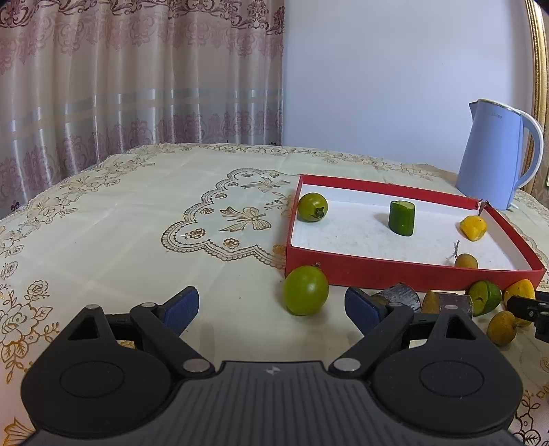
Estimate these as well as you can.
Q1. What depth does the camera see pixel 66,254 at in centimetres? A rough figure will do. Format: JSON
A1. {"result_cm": 22}

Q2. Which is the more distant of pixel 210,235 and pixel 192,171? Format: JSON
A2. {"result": "pixel 192,171"}

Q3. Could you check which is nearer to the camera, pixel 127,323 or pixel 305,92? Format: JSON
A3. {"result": "pixel 127,323"}

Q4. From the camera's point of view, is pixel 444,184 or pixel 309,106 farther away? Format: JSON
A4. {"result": "pixel 309,106"}

